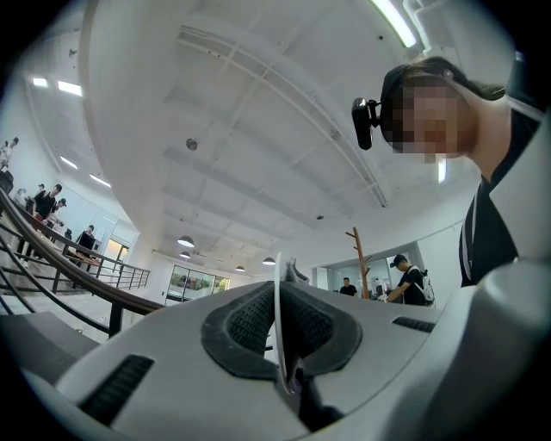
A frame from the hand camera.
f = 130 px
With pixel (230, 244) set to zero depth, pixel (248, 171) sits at -10 ft.
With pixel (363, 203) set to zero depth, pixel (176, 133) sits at -5 ft.
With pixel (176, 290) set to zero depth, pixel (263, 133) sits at -10 ft.
